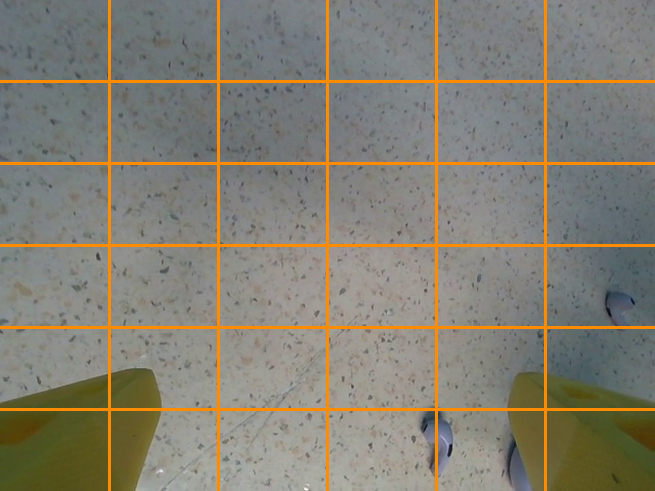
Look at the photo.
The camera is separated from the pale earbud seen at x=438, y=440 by 8.9in.
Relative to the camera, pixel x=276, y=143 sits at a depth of 8.3in.
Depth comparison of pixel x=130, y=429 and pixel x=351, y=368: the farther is pixel x=351, y=368.
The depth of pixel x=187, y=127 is 7.7in.
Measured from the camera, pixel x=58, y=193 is 6.9in away.
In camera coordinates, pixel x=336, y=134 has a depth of 8.8in.
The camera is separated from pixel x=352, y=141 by 9.0in.
